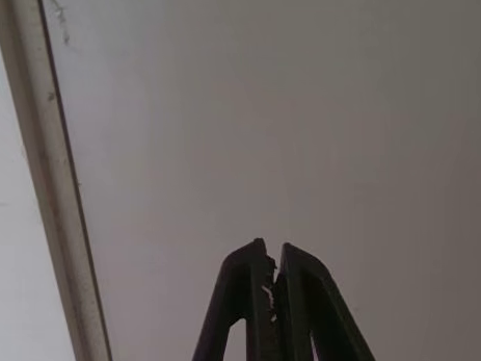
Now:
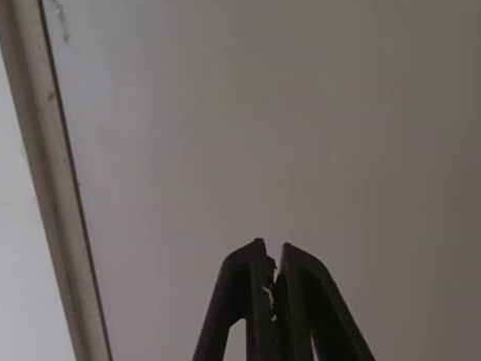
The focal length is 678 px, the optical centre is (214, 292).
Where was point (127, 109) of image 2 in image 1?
[126, 110]
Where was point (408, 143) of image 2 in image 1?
[407, 143]
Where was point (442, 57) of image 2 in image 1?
[440, 58]
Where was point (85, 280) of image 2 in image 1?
[85, 280]
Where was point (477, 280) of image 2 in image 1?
[476, 280]
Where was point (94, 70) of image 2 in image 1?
[93, 71]
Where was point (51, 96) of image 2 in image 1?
[51, 97]
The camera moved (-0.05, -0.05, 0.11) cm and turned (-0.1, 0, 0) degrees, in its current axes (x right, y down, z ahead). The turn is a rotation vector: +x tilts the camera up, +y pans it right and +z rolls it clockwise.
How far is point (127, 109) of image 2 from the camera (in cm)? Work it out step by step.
In image 1: (126, 110)
Lens distortion: small
Without the rotation = (126, 110) rotated by (0.1, 0, 0) degrees = (126, 109)
Parallax in x = 126 - 127 = -1 px, too small to triangulate
Depth by eye ≈ 62.9 cm
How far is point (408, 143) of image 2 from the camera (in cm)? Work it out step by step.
In image 1: (407, 143)
Lens distortion: small
Without the rotation = (407, 143) rotated by (0.1, 0, 0) degrees = (407, 142)
Parallax in x = 407 - 408 = -1 px, too small to triangulate
Depth by eye ≈ 62.5 cm
